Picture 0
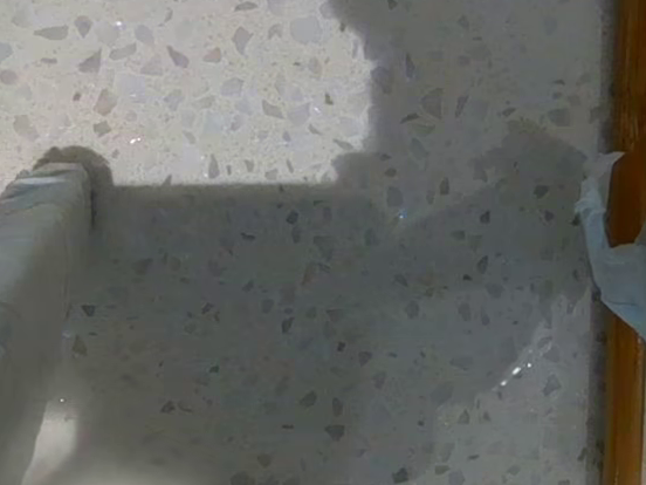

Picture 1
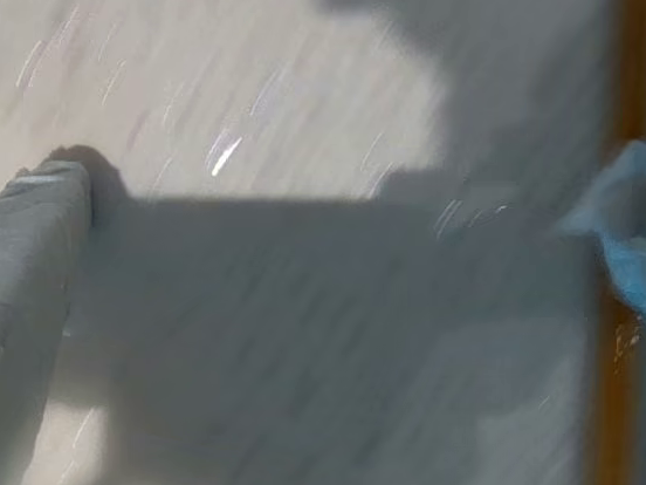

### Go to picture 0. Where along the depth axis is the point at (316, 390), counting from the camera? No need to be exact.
Approximately 141 mm.

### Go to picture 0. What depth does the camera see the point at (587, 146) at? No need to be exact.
143 mm from the camera.

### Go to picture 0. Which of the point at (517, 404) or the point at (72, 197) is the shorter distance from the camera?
The point at (72, 197).

